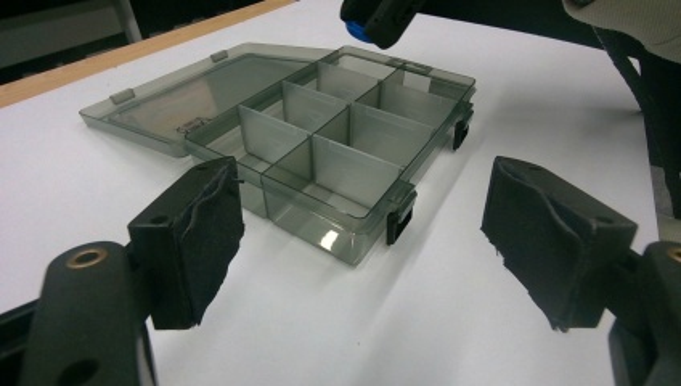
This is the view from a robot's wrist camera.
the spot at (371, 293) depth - 187mm
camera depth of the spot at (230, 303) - 179mm
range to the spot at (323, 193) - 241mm
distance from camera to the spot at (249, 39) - 458mm
